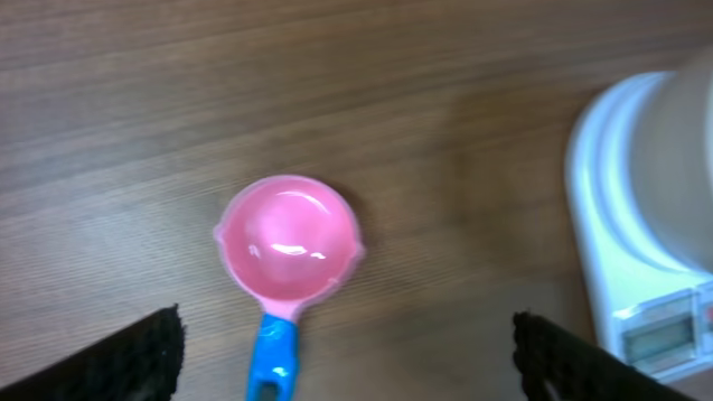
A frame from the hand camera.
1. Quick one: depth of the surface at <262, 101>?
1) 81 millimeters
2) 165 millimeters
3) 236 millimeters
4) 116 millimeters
3) 236 millimeters
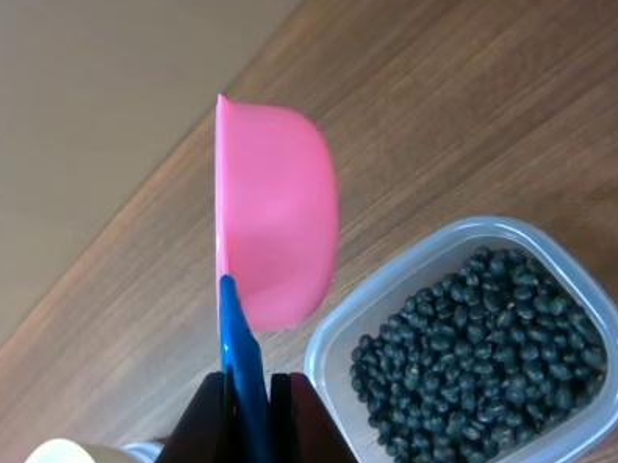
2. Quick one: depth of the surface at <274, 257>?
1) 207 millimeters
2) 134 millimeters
2) 134 millimeters
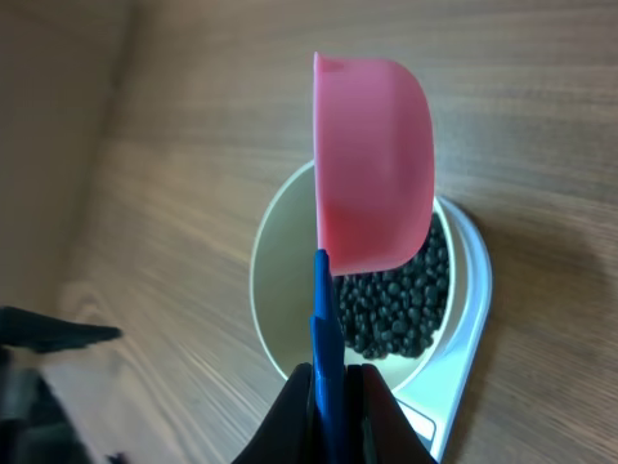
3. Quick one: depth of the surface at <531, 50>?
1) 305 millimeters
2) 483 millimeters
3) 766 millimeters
1) 305 millimeters
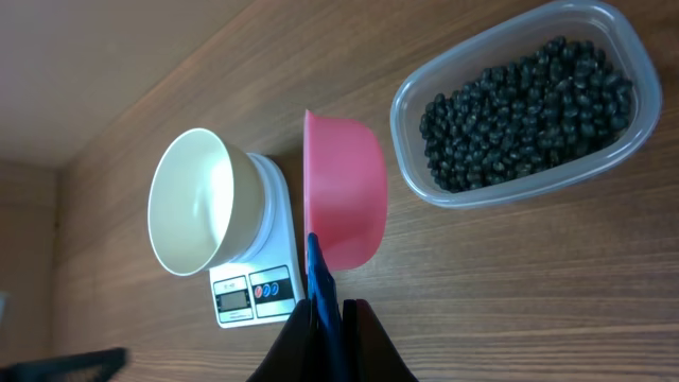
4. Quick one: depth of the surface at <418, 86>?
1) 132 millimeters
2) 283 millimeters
2) 283 millimeters
